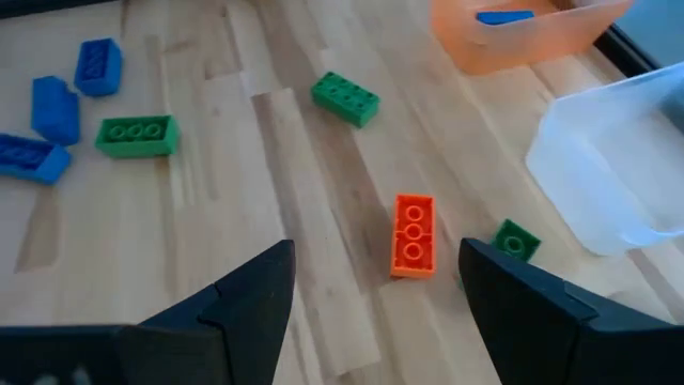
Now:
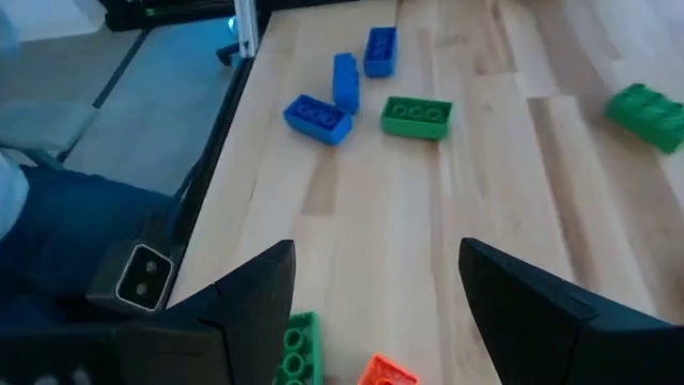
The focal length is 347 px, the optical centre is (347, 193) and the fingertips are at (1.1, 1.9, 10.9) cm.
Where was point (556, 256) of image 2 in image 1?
[276, 236]
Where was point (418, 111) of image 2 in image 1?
[138, 130]
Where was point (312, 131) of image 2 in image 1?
[18, 173]
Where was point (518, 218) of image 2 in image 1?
[246, 212]
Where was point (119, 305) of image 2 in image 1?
out of view
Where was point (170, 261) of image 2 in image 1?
out of view
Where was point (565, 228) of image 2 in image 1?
[283, 209]
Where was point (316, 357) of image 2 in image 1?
out of view
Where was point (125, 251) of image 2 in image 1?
out of view
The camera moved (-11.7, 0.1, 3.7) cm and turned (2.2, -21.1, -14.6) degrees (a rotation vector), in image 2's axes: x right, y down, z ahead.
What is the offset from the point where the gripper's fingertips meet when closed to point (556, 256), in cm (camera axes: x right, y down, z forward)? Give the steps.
Match in image 1: (276, 236)
Lens distortion: small
With the camera's turn undone = (276, 236) rotated by (-2.2, 21.1, 14.6) degrees = (394, 246)
Shift in x = 394 - 556 = -162 px
Pixels from centre = 394 - 347 = 47 px
Depth = (focal length * move right - pixels from centre * move ahead) / shift = (347 * (-11.7) - 47 * 3.7) / (-162) = (-4059.9 - 173.9) / (-162) = -4233.8 / (-162) = 26.1 cm
Right of the camera ≈ 15.9 cm
Down from the camera ≈ 4.8 cm
From the fingertips = (right, down, depth) - fingertips = (15.9, 4.8, 26.1) - (1.1, 1.9, 10.9) = (14.8, 2.9, 15.2) cm
Between the fingers? no
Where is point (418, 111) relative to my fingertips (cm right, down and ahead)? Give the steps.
Match in image 1: (138, 130)
Lens distortion: small
With the camera's turn undone = (138, 130) rotated by (-2.2, 21.1, 14.6) degrees = (303, 122)
Shift in x = 303 - 418 = -115 px
Pixels from centre = 303 - 347 = -44 px
Depth = (focal length * move right - pixels from centre * move ahead) / shift = (347 * (-11.7) - (-44) * 3.7) / (-115) = (-4059.9 - (-162.8)) / (-115) = -3897.1 / (-115) = 33.9 cm
Right of the camera = (x - centre x) * depth / focal length = (418 - 347) * 33.9 / 347 = 6.9 cm
Down from the camera = (y - centre y) * depth / focal length = (111 - 193) * 33.9 / 347 = -8.0 cm
From the fingertips = (right, down, depth) - fingertips = (6.9, -8.0, 33.9) - (1.1, 1.9, 10.9) = (5.8, -9.9, 23.0) cm
Between the fingers? no
